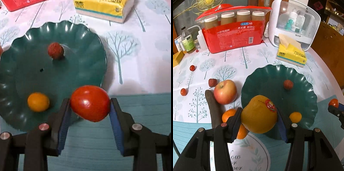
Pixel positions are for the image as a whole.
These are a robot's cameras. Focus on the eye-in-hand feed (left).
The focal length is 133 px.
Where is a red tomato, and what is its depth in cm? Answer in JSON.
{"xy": [90, 103], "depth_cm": 10.4}
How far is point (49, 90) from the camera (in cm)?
22.3
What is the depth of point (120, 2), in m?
0.263
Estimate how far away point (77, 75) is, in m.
0.231
